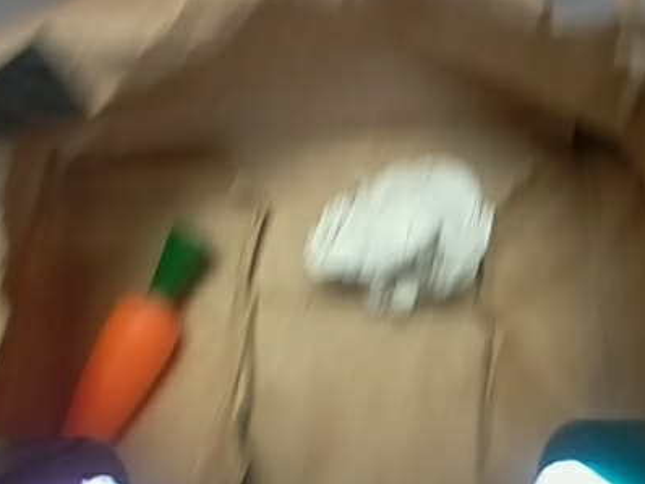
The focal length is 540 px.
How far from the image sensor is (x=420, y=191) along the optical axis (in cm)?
20.1

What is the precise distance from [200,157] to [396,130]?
0.088 meters

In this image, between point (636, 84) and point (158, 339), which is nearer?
point (636, 84)

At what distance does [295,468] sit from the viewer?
0.723ft

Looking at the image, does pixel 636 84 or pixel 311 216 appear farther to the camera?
pixel 311 216

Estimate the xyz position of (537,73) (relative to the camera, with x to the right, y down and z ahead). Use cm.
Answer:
(7.2, -5.6, 18.1)

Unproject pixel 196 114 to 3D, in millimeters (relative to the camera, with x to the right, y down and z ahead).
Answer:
(-54, -55, 234)

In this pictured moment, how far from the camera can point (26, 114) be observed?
0.463ft

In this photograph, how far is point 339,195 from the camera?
24.1cm

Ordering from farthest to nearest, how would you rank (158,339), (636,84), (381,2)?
(158,339), (381,2), (636,84)

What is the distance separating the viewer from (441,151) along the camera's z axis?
0.243 metres

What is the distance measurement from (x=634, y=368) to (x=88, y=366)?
0.746ft

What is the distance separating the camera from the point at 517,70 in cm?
18.7

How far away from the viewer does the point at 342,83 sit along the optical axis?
0.230 meters

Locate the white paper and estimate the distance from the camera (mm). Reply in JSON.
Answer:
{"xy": [405, 229], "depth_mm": 196}

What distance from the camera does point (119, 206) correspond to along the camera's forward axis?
23.8 cm

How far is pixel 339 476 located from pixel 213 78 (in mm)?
174

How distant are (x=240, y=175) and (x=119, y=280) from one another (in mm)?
71
